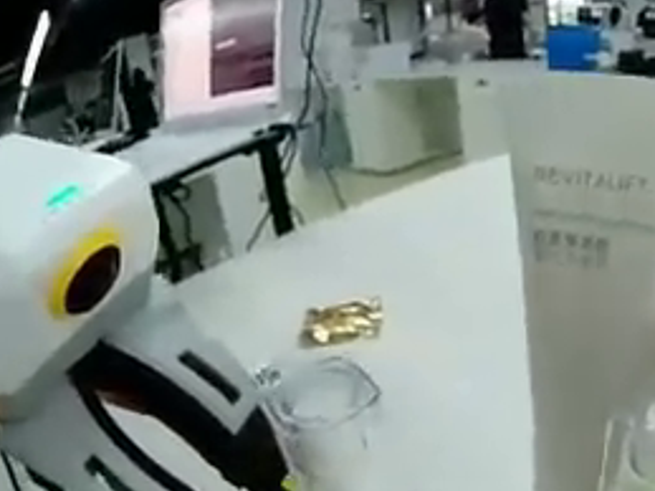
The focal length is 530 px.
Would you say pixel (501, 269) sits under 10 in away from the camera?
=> no
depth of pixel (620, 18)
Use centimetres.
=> 444.5 cm
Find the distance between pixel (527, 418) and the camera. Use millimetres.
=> 269 mm
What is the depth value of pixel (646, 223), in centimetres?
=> 11.5 cm
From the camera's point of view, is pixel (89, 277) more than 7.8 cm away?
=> yes
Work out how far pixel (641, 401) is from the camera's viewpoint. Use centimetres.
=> 10.3 cm
